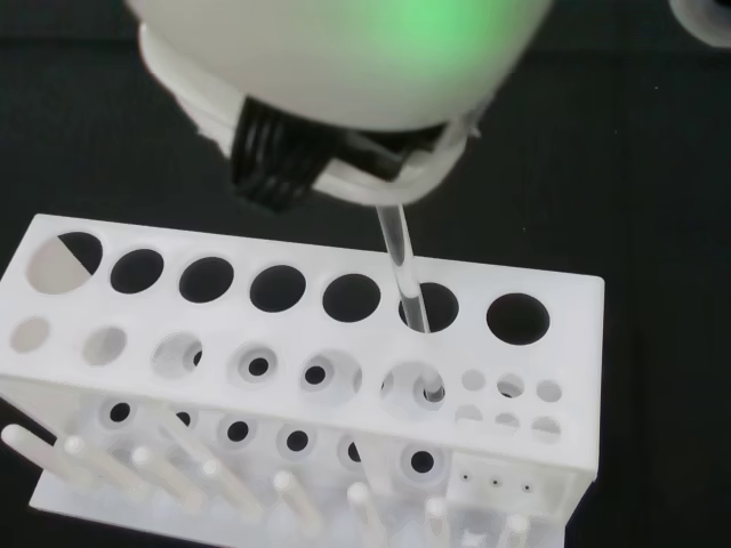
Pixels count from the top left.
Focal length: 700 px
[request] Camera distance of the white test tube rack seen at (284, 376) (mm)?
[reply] 244 mm
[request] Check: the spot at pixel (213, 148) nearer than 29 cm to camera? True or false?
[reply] false
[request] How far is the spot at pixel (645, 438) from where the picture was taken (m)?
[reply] 0.307 m
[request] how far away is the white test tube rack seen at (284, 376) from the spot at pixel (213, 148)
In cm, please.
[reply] 21.5 cm
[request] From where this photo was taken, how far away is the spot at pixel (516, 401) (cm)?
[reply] 23.0 cm
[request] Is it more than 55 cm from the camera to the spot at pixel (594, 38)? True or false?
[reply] false
